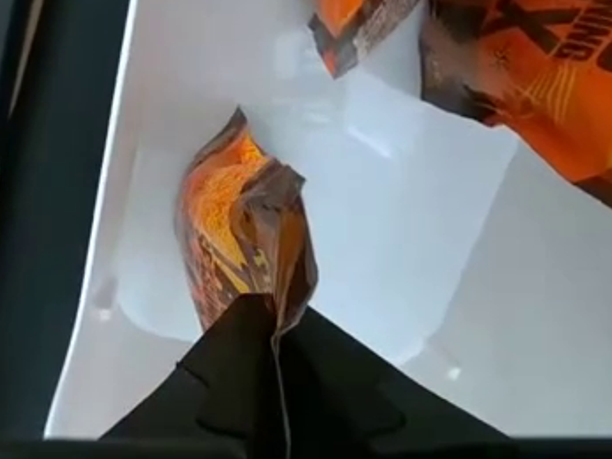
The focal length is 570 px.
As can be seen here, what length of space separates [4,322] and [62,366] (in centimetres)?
2.7

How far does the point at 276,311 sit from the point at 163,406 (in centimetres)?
3.7

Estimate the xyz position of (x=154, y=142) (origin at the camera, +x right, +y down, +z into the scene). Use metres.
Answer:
(-0.049, -0.028, 0.180)

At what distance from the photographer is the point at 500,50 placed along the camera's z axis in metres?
0.140

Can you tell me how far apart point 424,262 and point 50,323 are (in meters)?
0.137

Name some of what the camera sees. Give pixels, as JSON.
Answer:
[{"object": "sachet", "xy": [246, 235]}]

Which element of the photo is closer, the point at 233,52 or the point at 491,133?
the point at 233,52

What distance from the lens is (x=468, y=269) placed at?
0.714 feet

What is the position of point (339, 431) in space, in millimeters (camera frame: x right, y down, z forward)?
(4, 23, 67)

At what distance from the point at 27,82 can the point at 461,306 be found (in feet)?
0.555

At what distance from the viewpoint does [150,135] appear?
0.179m

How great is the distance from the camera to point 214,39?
0.172 metres

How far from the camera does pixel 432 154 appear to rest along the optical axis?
20.0 cm

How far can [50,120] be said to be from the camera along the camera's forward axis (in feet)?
0.562

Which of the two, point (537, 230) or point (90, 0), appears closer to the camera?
point (90, 0)

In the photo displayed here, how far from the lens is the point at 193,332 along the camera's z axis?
20.7cm

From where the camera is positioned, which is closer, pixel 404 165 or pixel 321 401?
pixel 321 401

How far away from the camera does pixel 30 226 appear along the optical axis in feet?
0.596
